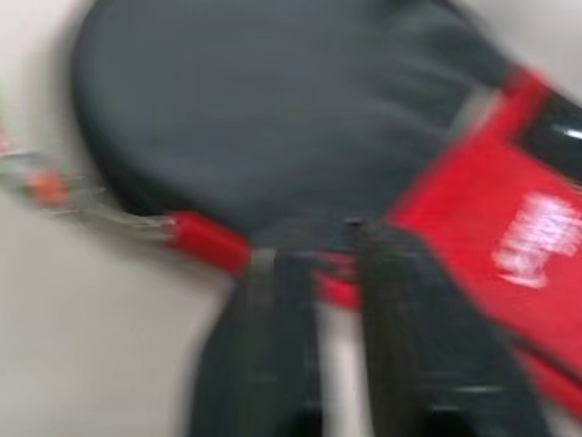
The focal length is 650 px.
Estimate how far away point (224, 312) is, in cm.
7.9
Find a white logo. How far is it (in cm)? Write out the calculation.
Pixel: (546, 227)
Edge pixels: (511, 225), (558, 254)
Size in the image = √((558 − 511)² + (254 − 225)²) = 55 px
Actual size ≈ 1.6 cm
Depth = focal length × actual size ÷ size in the image = 650 × 1.6 ÷ 55 = 18.9 cm
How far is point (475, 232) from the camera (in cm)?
19.8
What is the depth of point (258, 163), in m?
0.210
